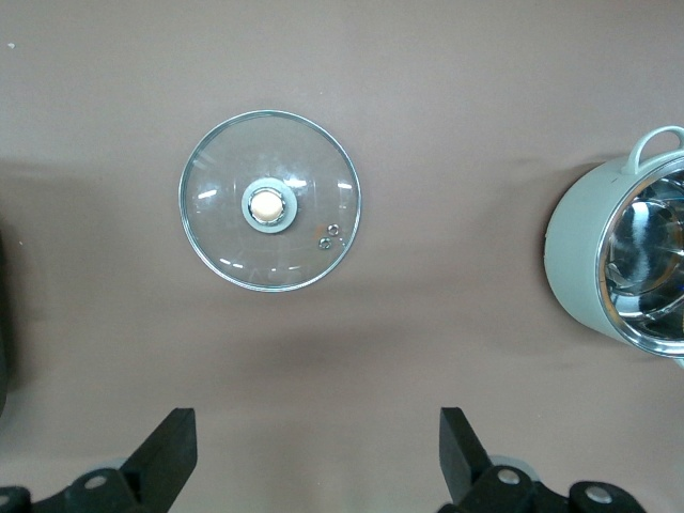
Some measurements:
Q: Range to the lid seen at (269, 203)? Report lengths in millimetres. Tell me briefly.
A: Relative to the camera, the lid seen at (269, 203) sits at a depth of 507 mm.
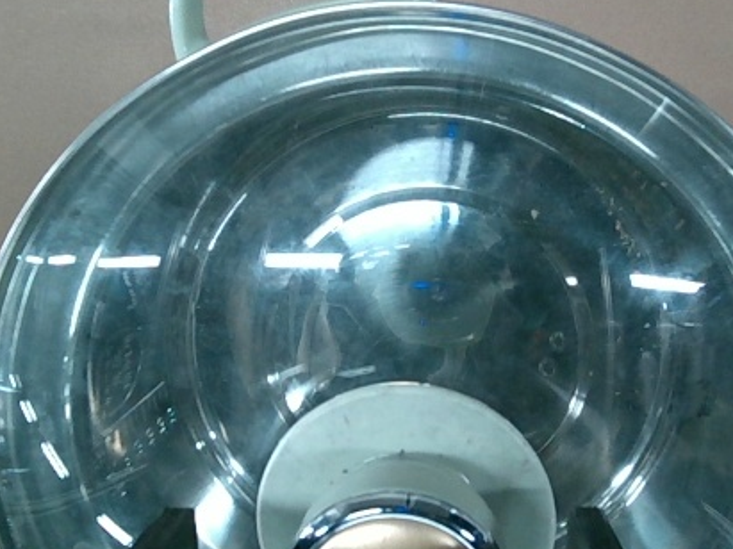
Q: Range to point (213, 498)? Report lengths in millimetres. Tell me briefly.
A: Relative to the camera, point (213, 498) sits at a depth of 241 mm.
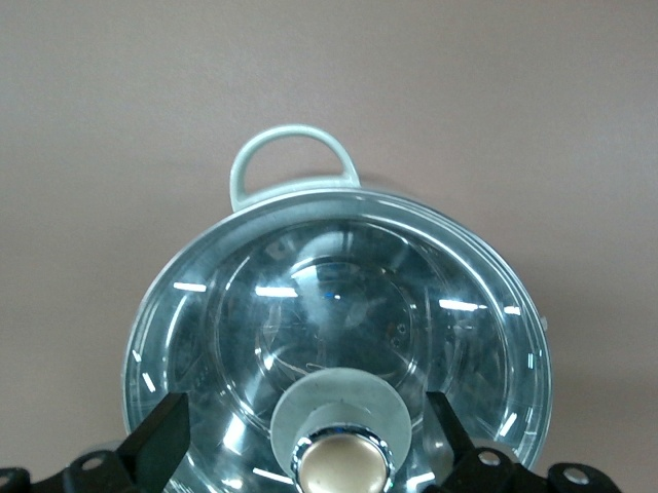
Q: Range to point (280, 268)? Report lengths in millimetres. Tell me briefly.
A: Relative to the camera, point (280, 268) sits at a depth of 267 mm.
